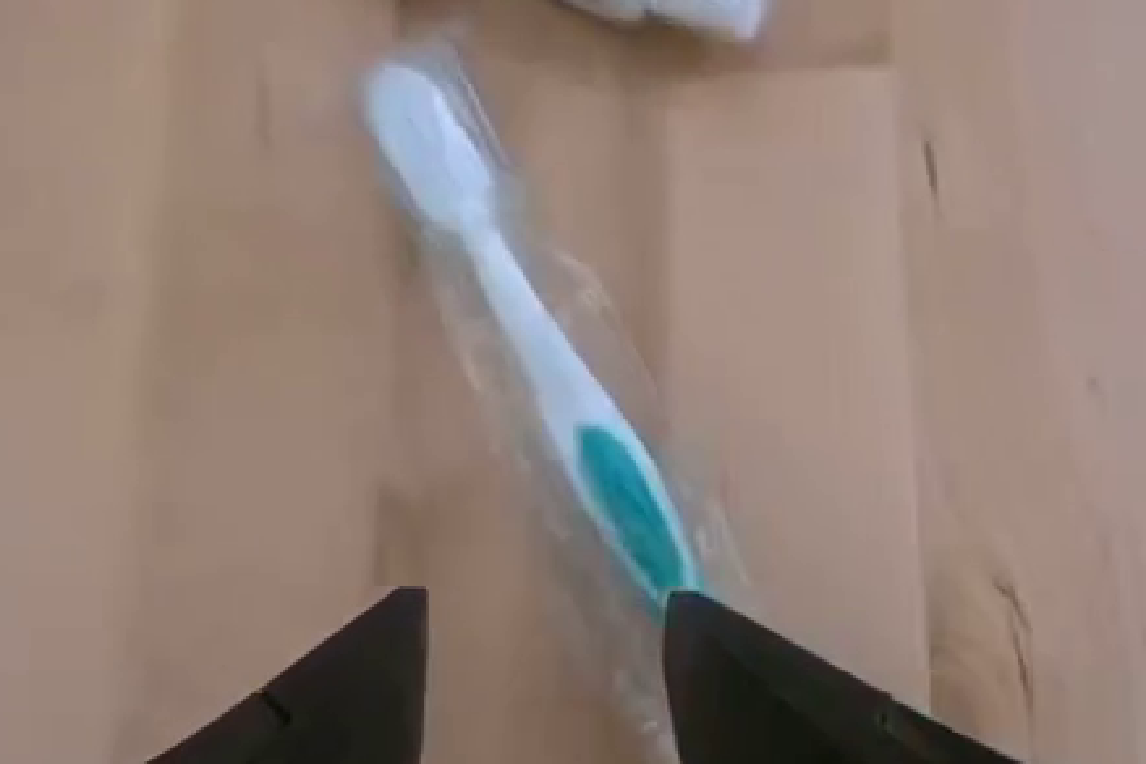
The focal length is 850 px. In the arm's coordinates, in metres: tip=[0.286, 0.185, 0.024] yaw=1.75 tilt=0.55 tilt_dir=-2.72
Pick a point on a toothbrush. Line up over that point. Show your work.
Toothbrush: at (440, 160)
Where the gripper would land: (577, 621)
Offset right in the image ≈ -0.021 m
Offset up in the image ≈ 0.075 m
Image right, in the arm's axes = (cos(yaw), sin(yaw)) = (cos(1.75), sin(1.75)) = (-0.178, 0.984)
Image up, in the arm's axes = (-sin(yaw), cos(yaw)) = (-0.984, -0.178)
Move = offset right × image right + offset up × image up = -0.021 × (-0.178, 0.984) + 0.075 × (-0.984, -0.178) = (-0.070, -0.034) m
Target = tip + move = (0.286, 0.185) + (-0.070, -0.034) = (0.216, 0.151) m
Length of the move = √((-0.070)² + (-0.034)²) = 0.078 m
Already lined up (within 0.02 m)? 0.078 ≥ 0.02, so no
